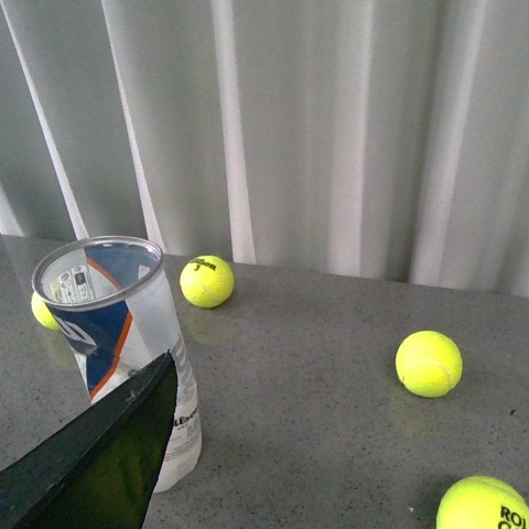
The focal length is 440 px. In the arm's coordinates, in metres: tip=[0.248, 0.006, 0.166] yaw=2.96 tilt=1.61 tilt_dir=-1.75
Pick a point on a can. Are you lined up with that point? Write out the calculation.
Can: pixel (129, 341)
Where the gripper would land, going straight down: below the picture
Offset right in the picture ≈ -0.129 m
Offset up in the picture ≈ 0.145 m
Picture right, in the arm's axes = (cos(yaw), sin(yaw)) = (cos(2.96), sin(2.96)) = (-0.984, 0.181)
Picture up, in the arm's axes = (-sin(yaw), cos(yaw)) = (-0.181, -0.984)
Move = offset right × picture right + offset up × picture up = -0.129 × (-0.984, 0.181) + 0.145 × (-0.181, -0.984) = (0.101, -0.166) m
Target = tip + move = (0.248, 0.006) + (0.101, -0.166) = (0.349, -0.160) m
Length of the move = √(0.101² + (-0.166)²) = 0.194 m
Lined up (within 0.02 m)? 0.194 ≥ 0.02, so no
